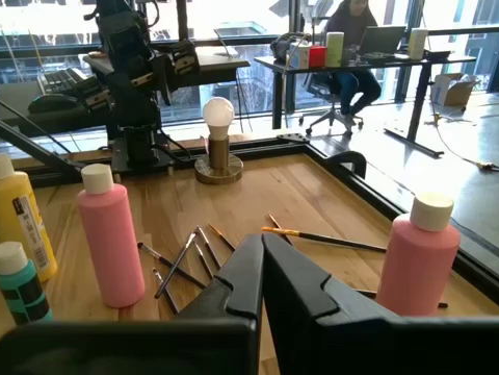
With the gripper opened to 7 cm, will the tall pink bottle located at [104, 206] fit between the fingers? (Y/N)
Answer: Y.
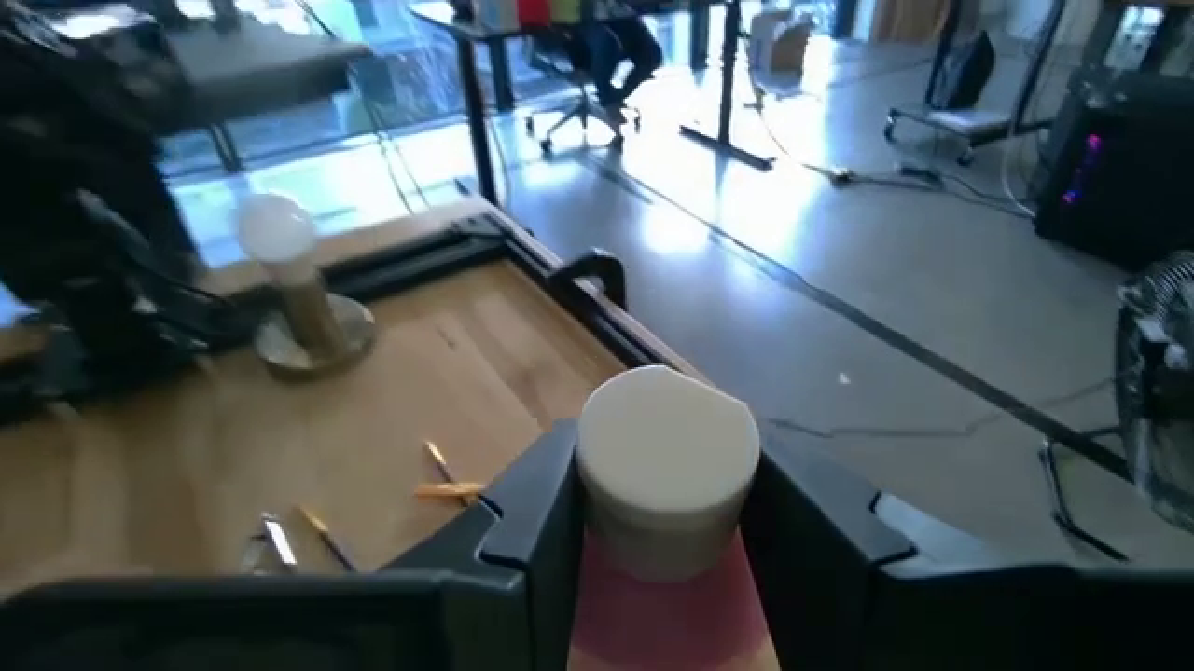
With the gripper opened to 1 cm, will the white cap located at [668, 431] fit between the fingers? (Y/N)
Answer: N.
